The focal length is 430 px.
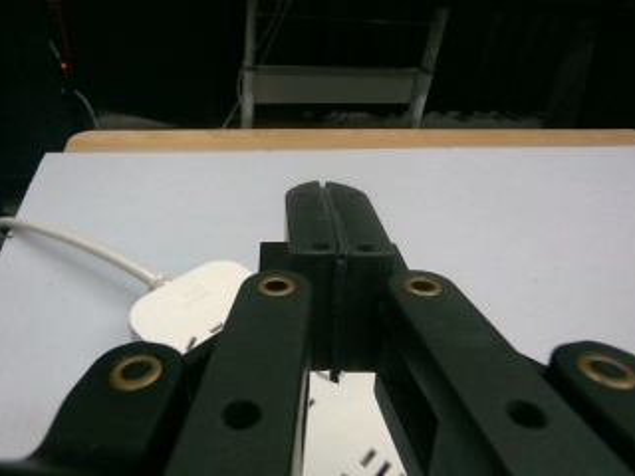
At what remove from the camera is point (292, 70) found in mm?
1783

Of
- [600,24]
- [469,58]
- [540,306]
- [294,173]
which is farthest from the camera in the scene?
[469,58]

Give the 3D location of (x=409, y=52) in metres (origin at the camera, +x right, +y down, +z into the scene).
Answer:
(0.457, -0.927, 2.177)

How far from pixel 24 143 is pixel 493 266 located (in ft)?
5.355

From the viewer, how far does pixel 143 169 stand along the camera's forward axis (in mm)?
374

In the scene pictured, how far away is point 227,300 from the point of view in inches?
8.43

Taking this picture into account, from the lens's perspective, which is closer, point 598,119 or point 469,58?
point 598,119

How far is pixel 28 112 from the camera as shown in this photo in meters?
1.385

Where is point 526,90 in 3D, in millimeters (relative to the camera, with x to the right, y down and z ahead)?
(1174, -833, 2488)

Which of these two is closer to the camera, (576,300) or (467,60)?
(576,300)

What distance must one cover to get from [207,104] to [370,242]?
2043 mm

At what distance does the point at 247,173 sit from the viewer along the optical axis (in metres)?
0.391

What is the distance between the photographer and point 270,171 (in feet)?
1.319

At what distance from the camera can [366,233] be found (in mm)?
92

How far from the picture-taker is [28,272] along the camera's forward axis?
25.2cm

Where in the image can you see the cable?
(80, 242)

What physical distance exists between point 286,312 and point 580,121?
1775mm

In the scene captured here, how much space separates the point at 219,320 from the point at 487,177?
0.345m
